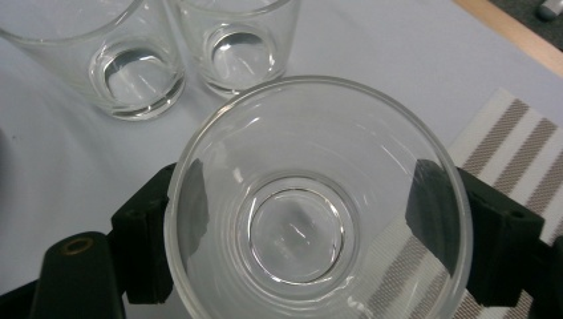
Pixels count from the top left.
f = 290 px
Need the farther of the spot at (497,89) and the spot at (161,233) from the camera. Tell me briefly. The spot at (497,89).
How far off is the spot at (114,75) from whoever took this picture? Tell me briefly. Estimated at 7.8 in.
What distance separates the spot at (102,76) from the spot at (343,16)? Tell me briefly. Best guess: 7.2 in.
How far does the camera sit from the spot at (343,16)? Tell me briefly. 9.1 in or so.
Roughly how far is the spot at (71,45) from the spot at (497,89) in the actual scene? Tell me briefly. roughly 10.6 in
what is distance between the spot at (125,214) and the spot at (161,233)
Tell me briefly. They're about 0.4 in apart.
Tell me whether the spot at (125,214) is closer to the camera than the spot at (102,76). Yes
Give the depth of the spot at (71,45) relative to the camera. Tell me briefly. It's roughly 4.9 in from the lens.
